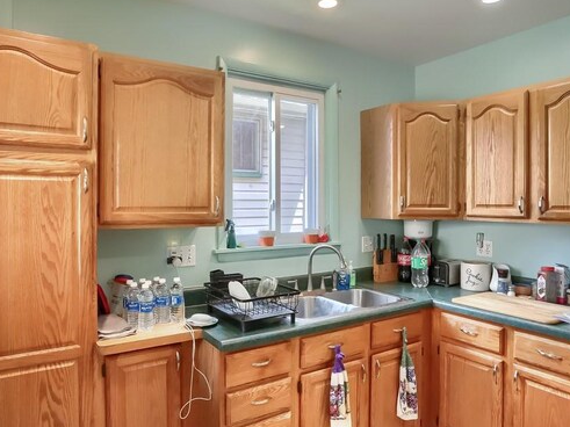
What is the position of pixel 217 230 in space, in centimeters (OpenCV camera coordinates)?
(-38, 9, 237)

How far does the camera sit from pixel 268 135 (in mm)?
2650

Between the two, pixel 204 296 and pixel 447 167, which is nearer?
pixel 204 296

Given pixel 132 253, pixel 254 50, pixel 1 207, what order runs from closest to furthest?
pixel 1 207
pixel 132 253
pixel 254 50

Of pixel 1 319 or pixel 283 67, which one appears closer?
pixel 1 319

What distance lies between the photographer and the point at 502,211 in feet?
8.23

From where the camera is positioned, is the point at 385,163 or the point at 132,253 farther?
the point at 385,163

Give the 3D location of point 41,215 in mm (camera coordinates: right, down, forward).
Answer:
(-899, 6, 1515)

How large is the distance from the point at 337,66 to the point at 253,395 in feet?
7.06

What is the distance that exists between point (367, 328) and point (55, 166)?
64.8 inches

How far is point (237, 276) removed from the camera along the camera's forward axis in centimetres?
225

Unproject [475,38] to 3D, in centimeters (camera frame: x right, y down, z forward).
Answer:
(126, -116, 279)

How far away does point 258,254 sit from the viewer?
8.33ft

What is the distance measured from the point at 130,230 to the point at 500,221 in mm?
2108

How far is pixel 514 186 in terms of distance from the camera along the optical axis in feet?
8.01

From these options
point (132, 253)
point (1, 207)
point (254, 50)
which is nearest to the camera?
point (1, 207)

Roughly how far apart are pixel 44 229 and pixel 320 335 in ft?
4.23

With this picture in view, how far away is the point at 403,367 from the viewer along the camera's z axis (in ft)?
7.60

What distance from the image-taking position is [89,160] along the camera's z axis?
1.63 meters

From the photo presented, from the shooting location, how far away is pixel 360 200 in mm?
3045

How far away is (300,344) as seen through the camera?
198 centimetres

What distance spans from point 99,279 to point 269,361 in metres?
0.91

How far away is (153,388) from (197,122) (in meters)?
1.19
